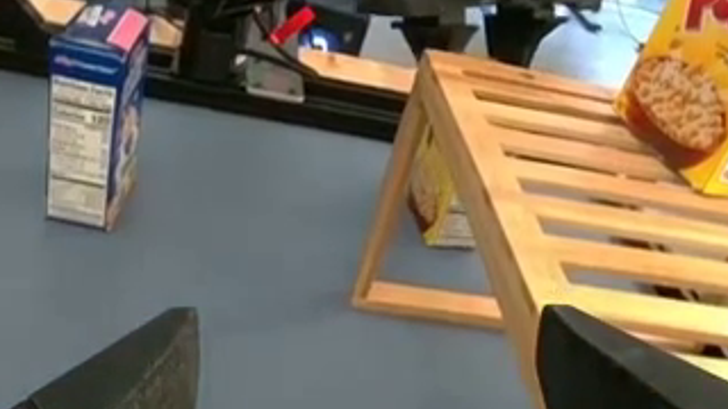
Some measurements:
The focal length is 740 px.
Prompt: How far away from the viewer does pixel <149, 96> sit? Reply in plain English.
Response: The distance from the camera to pixel <149, 96> is 63.1 centimetres.

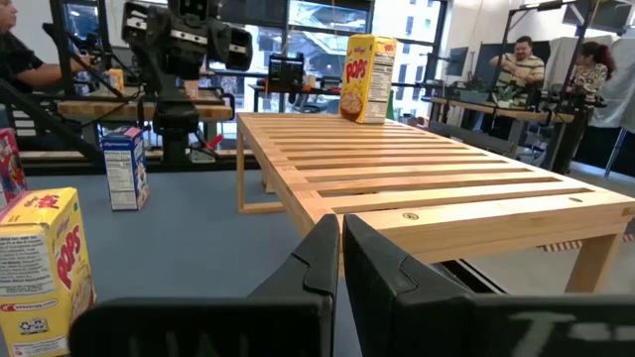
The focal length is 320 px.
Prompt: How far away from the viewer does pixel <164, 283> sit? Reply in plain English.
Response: The distance from the camera to pixel <164, 283> is 34.2 centimetres.

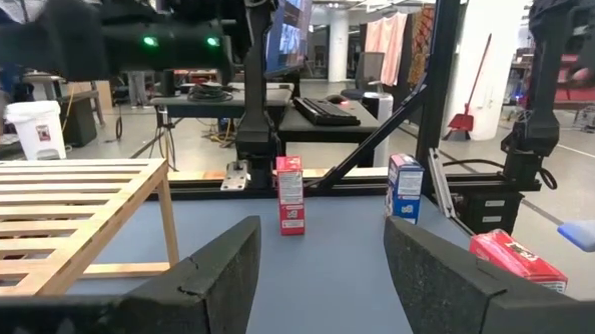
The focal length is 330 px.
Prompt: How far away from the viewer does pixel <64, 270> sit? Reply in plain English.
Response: The distance from the camera to pixel <64, 270> is 20.6 centimetres.

